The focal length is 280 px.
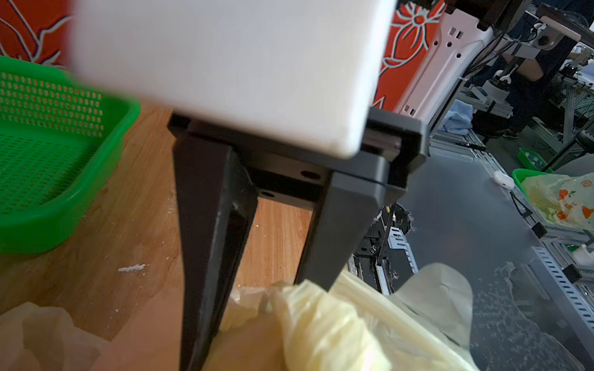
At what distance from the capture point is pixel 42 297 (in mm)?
332

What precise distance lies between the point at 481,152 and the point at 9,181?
42.57 inches

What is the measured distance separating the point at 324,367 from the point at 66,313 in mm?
332

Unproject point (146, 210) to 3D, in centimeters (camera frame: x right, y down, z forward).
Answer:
(-21.6, 3.3, 43.7)

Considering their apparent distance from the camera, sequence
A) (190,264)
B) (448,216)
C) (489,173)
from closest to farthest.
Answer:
(190,264)
(448,216)
(489,173)

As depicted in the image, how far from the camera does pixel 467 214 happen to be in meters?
0.62

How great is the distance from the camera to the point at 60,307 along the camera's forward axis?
33.0 cm

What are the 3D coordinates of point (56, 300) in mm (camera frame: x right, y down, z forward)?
(-257, 116, 333)

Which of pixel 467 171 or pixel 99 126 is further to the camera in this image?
pixel 467 171

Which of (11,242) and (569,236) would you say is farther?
(569,236)

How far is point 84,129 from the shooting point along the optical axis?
0.49m

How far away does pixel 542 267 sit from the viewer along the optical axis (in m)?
0.56

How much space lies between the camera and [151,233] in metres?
0.41

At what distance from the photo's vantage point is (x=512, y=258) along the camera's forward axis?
0.55 meters

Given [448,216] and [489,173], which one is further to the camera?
[489,173]

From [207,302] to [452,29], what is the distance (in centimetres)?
39.3

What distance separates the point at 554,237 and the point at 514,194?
13.6 centimetres

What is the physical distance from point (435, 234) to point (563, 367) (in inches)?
10.22

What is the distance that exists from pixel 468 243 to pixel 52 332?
0.64 metres

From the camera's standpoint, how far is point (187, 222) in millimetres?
105

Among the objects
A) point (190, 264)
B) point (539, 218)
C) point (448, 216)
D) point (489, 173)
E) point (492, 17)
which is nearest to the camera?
point (190, 264)

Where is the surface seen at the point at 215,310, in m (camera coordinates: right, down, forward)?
(-0.032, 0.047, 0.118)

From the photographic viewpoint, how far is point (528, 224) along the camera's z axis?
2.130 feet
